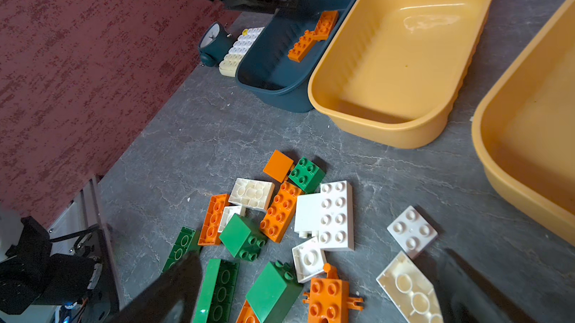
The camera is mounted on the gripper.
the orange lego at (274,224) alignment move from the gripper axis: left 50 mm, down 138 mm
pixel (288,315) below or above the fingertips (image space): below
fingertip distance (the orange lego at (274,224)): 210 mm
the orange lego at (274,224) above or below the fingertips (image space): above
